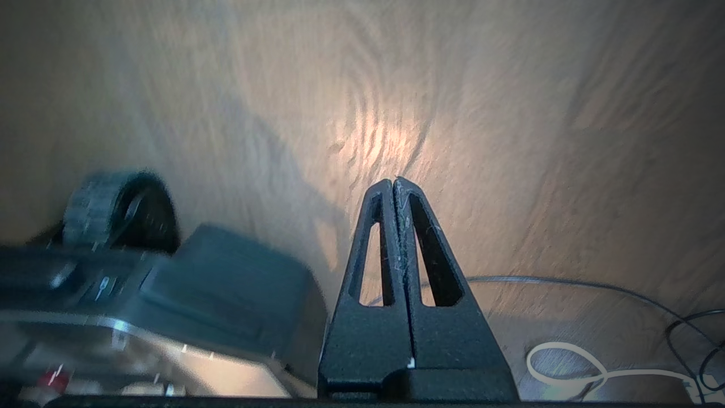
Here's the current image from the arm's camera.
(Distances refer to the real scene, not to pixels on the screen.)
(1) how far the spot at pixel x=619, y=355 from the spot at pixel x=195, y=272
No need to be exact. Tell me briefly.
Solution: Looks like 765 mm.
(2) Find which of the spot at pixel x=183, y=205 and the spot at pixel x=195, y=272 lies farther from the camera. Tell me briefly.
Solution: The more distant is the spot at pixel x=183, y=205.
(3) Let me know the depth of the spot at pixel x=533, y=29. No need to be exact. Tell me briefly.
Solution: Somewhere near 350 mm.
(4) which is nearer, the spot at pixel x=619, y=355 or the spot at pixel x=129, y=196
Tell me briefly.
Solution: It looks like the spot at pixel x=129, y=196 is nearer.
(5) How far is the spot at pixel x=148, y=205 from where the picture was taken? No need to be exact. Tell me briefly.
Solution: Maybe 454 mm.
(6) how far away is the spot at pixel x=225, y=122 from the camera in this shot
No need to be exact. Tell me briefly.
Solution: Around 442 mm.
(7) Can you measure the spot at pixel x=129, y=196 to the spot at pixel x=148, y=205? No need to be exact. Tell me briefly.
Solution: About 27 mm.
